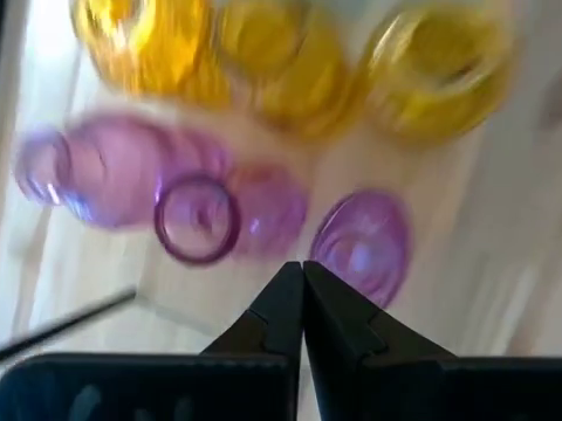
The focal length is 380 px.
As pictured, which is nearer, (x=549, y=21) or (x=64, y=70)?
(x=549, y=21)

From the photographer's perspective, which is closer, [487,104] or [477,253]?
[487,104]

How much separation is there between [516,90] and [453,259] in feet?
0.389

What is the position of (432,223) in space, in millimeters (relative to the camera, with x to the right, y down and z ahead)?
(100, 9, 252)

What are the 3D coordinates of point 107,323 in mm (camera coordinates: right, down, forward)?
(-162, 106, 347)

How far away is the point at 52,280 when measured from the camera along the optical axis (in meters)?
0.360

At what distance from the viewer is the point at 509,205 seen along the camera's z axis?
25.6 centimetres

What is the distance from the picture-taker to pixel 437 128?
0.157m

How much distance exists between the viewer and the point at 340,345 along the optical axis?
69mm

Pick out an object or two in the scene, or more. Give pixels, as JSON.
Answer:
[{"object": "pink vases", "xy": [196, 216]}]

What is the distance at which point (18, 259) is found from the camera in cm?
37.0

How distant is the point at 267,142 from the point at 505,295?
0.193 meters

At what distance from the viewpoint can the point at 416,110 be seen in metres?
0.148

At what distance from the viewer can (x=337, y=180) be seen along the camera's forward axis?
24.0cm

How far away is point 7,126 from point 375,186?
354 millimetres

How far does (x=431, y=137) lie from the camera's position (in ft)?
0.539

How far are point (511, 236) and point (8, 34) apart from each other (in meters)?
0.463

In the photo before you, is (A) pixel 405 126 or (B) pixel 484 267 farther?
(B) pixel 484 267
